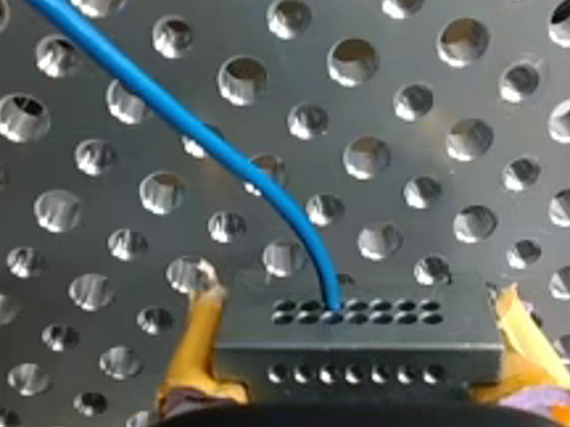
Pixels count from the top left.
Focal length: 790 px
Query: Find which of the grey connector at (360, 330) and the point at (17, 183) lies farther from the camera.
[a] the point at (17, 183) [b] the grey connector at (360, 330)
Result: a
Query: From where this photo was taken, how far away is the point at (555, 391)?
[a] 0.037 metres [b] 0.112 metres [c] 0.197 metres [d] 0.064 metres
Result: b
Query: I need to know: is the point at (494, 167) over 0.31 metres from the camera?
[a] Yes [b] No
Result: b
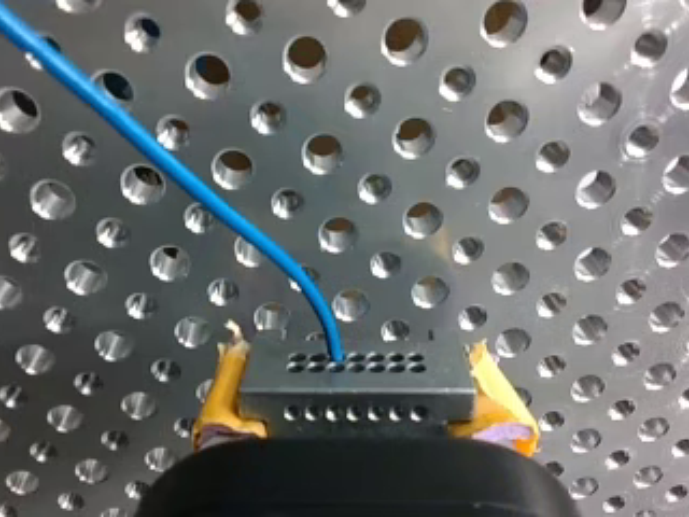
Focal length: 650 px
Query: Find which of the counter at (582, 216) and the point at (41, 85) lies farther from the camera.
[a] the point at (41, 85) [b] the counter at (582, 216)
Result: b
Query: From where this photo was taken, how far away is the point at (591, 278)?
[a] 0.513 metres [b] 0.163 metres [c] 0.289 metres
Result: b
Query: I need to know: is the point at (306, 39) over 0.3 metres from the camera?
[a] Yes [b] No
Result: b
